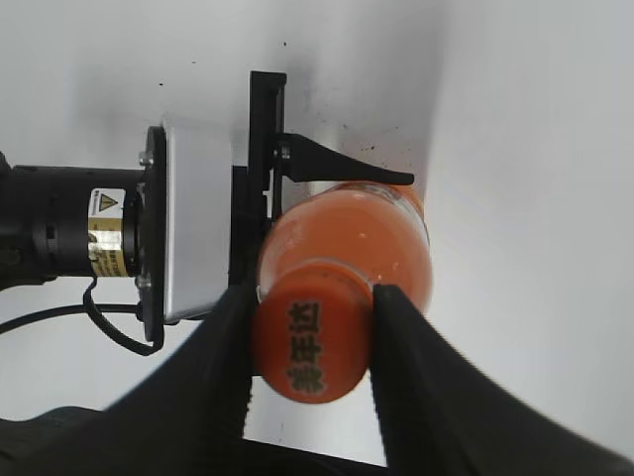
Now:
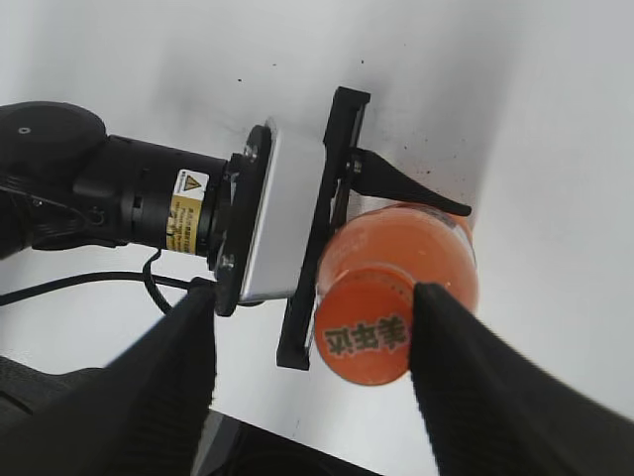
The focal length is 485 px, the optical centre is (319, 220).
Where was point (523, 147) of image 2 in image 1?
[462, 105]
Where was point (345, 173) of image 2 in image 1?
[274, 161]
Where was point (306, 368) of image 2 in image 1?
hidden
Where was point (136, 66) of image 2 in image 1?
[50, 87]
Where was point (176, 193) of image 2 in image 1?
[92, 215]
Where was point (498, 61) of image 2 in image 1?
[423, 21]
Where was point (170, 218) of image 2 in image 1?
[91, 243]
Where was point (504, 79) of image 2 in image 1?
[432, 39]
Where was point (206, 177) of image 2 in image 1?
[122, 192]
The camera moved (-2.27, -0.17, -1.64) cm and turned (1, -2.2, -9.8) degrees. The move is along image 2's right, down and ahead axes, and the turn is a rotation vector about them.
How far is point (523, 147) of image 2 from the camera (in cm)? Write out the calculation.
In image 1: (462, 105)
Lens distortion: small
Without the rotation = (462, 105) rotated by (-1, 2.2, 9.8) degrees = (499, 140)
Disparity in x = 499 - 523 = -24 px
Pixels from centre = 499 - 319 = 180 px
Depth = (focal length * move right - pixels from centre * move ahead) / disparity = (485 * (-2.27) - 180 * (-1.64)) / (-24) = (-1100.95 - (-295.2)) / (-24) = -805.75 / (-24) = 33.6 cm
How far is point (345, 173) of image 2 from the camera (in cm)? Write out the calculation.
In image 1: (274, 161)
Lens distortion: small
Without the rotation = (274, 161) rotated by (-1, 2.2, 9.8) degrees = (303, 164)
Disparity in x = 303 - 345 = -42 px
Pixels from centre = 303 - 319 = -16 px
Depth = (focal length * move right - pixels from centre * move ahead) / disparity = (485 * (-2.27) - (-16) * (-1.64)) / (-42) = (-1100.95 - 26.24) / (-42) = -1127.19 / (-42) = 26.8 cm
